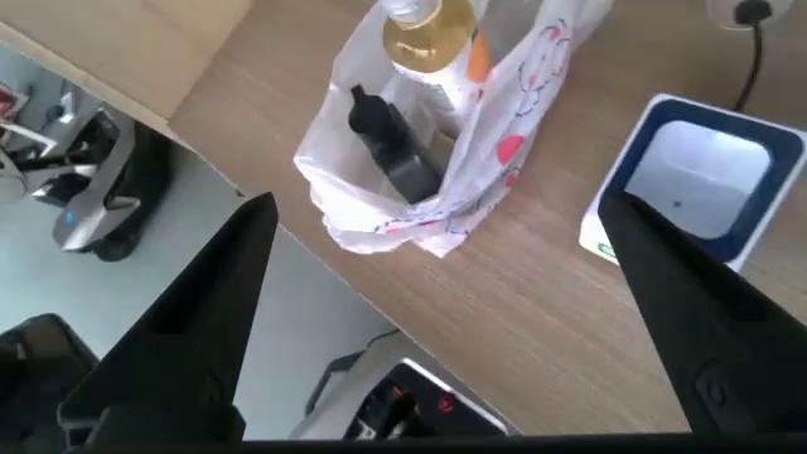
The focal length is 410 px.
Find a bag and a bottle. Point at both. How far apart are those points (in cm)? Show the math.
Bag: at (371, 221), depth ≈ 36.3 cm
Bottle: at (438, 49), depth ≈ 29.3 cm
Gap across the image ≈ 13.2 cm
Depth gap = 36.3 − 29.3 = 7.0 cm
Distance = √(gap across the image² + depth gap²) = √(13.2² + 7.0²) = 14.9 cm
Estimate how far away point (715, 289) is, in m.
0.080
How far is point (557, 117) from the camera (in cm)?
39.6
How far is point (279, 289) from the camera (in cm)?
138.8
